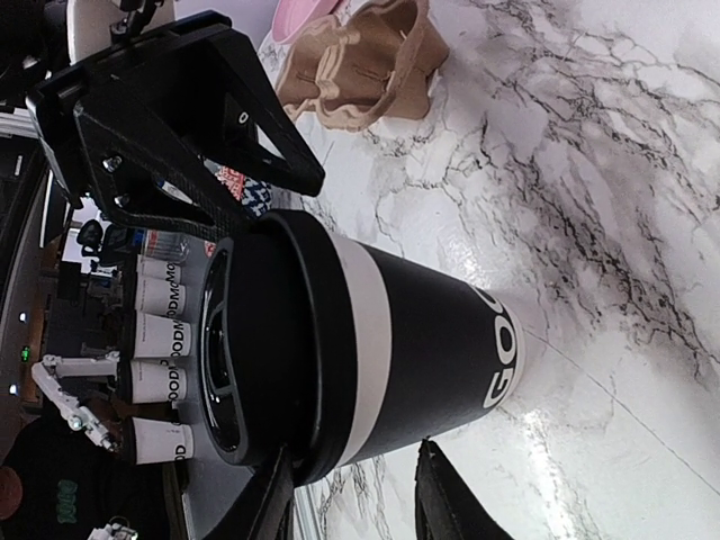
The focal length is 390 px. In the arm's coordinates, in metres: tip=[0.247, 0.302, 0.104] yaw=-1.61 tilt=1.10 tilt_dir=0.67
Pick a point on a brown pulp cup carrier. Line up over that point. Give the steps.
Brown pulp cup carrier: at (358, 72)
Where the gripper would land: (354, 463)
Gap right in the picture ≈ -0.081 m
Gap up in the picture ≈ 0.238 m
Picture right, in the arm's axes = (cos(yaw), sin(yaw)) = (cos(-1.61), sin(-1.61)) = (-0.039, -0.999)
Picture up, in the arm's axes = (-sin(yaw), cos(yaw)) = (0.999, -0.039)
Move = gap right × picture right + gap up × picture up = -0.081 × (-0.039, -0.999) + 0.238 × (0.999, -0.039) = (0.241, 0.072) m
Goal = tip + move = (0.247, 0.302) + (0.241, 0.072) = (0.488, 0.374) m
Length of the move = √(0.241² + 0.072²) = 0.252 m
Lined up before the move (within 0.02 m)? 0.252 ≥ 0.02, so no
